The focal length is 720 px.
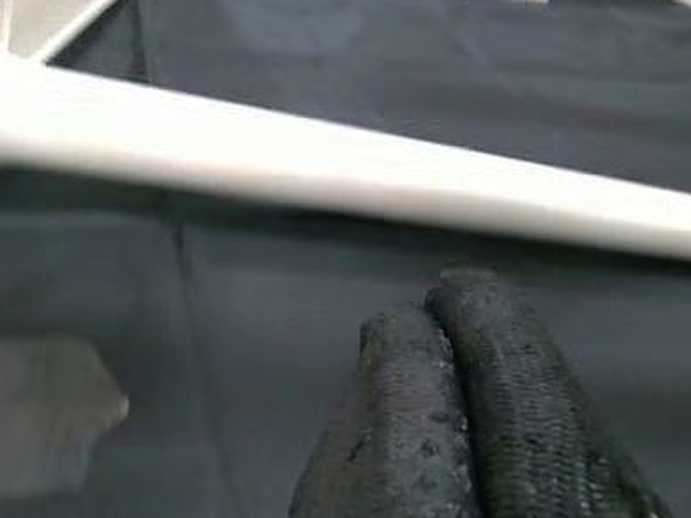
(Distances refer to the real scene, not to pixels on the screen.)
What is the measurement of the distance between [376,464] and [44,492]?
0.445ft

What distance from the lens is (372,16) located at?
0.550m

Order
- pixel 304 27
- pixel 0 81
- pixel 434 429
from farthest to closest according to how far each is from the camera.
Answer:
pixel 304 27, pixel 0 81, pixel 434 429

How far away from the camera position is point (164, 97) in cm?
26.9

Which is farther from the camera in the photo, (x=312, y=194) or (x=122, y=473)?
(x=312, y=194)

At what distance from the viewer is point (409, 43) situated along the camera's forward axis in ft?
1.673

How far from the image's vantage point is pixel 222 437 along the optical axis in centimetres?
19.2

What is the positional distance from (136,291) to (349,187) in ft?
0.282

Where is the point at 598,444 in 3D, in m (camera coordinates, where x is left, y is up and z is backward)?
(-0.022, -0.016, -0.062)

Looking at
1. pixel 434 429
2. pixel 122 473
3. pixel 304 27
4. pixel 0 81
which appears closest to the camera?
pixel 434 429

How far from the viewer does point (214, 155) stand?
0.268m

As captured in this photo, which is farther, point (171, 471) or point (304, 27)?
point (304, 27)

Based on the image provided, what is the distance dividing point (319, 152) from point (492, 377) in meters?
0.210

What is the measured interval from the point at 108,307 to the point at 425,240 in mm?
122

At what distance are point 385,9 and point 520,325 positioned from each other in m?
0.539

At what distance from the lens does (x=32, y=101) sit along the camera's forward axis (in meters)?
0.259

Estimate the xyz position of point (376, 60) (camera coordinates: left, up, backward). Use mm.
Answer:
(-21, 129, -469)

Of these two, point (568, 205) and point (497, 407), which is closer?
point (497, 407)

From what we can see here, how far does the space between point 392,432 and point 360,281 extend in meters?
0.193

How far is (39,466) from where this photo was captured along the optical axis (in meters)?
0.178

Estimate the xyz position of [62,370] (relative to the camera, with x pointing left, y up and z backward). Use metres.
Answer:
(0.078, -0.031, -0.204)

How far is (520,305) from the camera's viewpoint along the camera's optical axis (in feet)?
0.277

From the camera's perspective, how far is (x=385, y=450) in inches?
2.50
